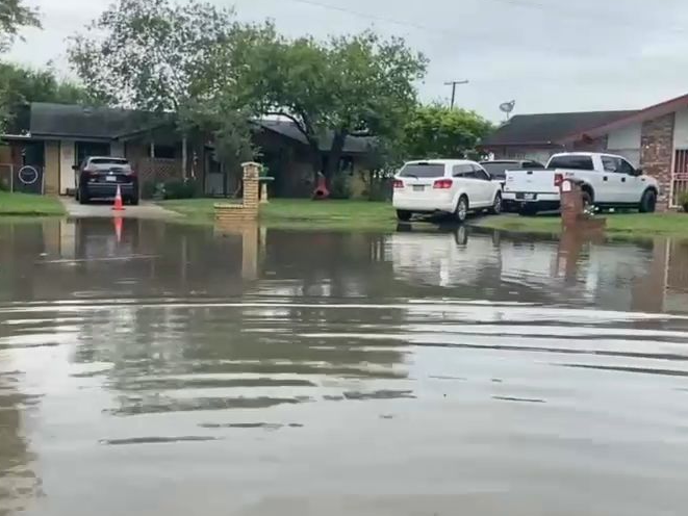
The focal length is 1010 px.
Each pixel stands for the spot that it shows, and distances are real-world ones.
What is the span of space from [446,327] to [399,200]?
1790cm

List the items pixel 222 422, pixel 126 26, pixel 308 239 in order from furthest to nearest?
pixel 126 26 > pixel 308 239 > pixel 222 422

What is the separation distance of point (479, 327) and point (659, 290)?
4044 millimetres

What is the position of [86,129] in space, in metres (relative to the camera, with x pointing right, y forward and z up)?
(-11.13, 43.71, 5.57)

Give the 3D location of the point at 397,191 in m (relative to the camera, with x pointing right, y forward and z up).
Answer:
(1.41, 26.72, 1.75)

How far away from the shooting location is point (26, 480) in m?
4.54

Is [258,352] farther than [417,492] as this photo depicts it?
Yes

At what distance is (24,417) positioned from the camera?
5590 millimetres

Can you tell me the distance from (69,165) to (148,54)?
631 cm

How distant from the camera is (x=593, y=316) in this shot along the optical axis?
969 cm

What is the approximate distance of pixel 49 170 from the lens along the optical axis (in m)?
43.8

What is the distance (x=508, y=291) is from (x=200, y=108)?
29516 millimetres

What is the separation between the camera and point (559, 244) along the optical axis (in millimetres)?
19444

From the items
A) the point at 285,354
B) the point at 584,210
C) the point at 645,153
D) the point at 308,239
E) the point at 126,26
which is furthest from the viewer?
the point at 126,26

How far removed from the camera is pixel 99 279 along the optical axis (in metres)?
11.9

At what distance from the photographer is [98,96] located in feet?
140

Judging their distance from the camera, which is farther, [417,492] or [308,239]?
[308,239]

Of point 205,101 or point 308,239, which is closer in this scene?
point 308,239

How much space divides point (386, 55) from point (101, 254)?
25245 millimetres

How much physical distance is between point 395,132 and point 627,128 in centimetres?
867

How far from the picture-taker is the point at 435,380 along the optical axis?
6719 mm

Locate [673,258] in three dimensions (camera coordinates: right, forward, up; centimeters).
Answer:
(554, 1695, -1)

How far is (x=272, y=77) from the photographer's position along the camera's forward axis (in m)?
36.7
